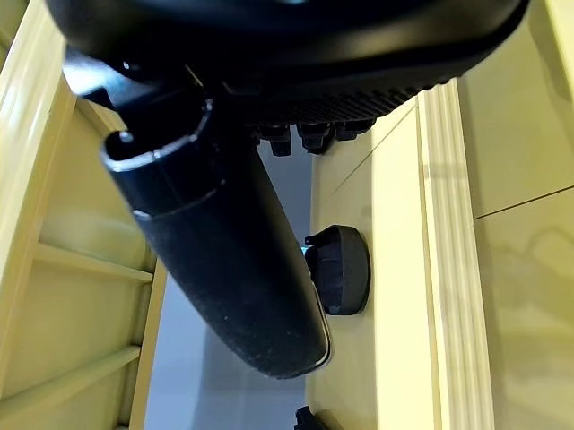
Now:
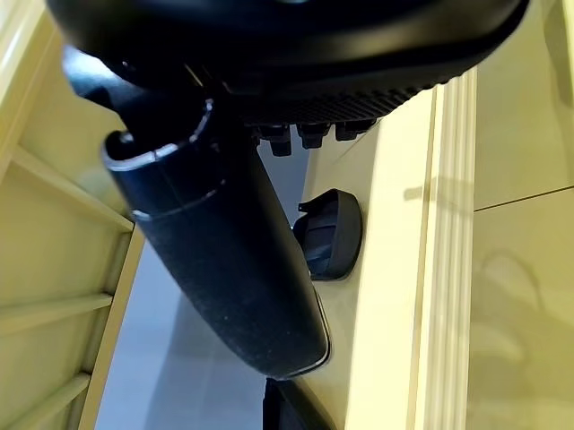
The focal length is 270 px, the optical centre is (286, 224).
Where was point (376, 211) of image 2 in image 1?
[380, 243]
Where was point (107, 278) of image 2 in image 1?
[133, 330]
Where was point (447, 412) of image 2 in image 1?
out of view
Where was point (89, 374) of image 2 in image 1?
[126, 425]
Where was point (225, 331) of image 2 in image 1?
on the gripper
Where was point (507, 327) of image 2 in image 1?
[540, 335]
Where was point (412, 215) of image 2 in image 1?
[413, 249]
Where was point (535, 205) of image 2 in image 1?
[549, 204]
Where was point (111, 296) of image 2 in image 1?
[139, 346]
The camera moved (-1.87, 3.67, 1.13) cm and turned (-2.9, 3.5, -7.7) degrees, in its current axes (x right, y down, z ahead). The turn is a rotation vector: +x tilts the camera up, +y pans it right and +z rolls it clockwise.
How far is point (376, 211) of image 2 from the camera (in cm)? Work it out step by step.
In image 1: (380, 243)
Lens distortion: small
Corrected for the turn = (380, 243) rotated by (2.9, -3.5, 7.7) degrees = (359, 240)
Shift in y = 240 - 211 = 29 px
Pixels from centre = 240 - 224 = 16 px
Depth = (focal length · move down - pixels from centre · move ahead) / shift = (270 · 3.67 - 16 · 1.13) / 29 = (990.9 - 18.08) / 29 = 972.82 / 29 = 33.5 cm
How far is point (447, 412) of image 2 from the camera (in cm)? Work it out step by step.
In image 1: out of view, so can't triangulate
Depth by eye ≈ 20.7 cm
